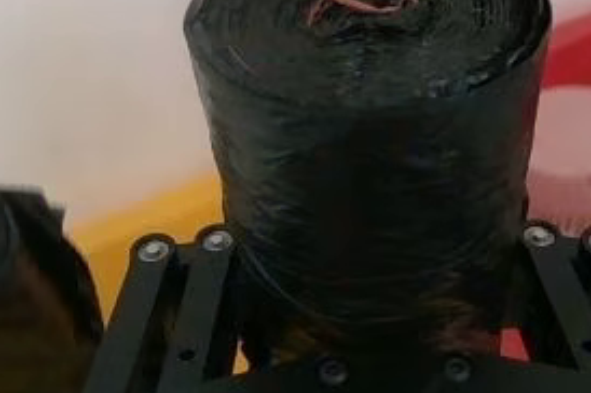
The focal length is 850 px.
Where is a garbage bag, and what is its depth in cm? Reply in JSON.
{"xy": [367, 98], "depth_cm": 11.2}
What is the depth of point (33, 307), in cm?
19.5
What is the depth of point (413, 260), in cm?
13.0
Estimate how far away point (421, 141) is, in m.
0.114
